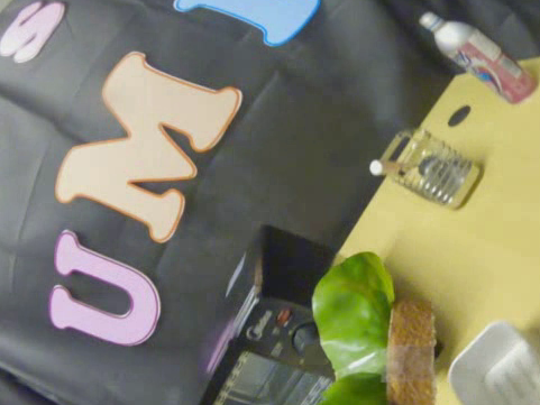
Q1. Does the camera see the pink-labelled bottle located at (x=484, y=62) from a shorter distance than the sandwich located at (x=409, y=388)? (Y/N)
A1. N

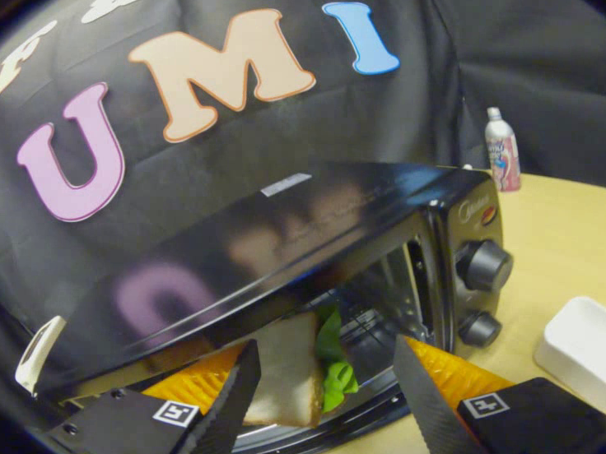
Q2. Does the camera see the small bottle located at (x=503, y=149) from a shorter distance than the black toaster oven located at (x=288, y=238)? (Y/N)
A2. N

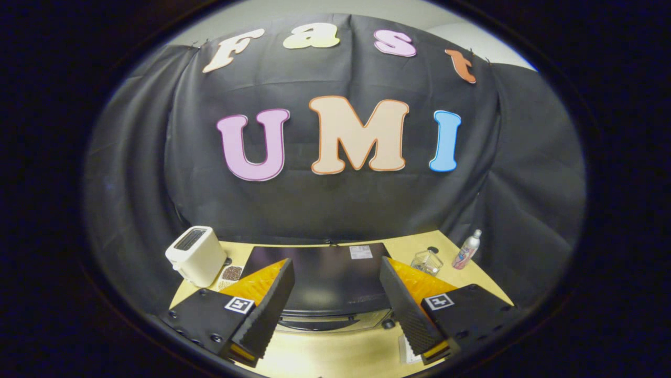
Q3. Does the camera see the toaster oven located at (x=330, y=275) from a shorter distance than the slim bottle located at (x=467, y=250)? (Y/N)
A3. Y

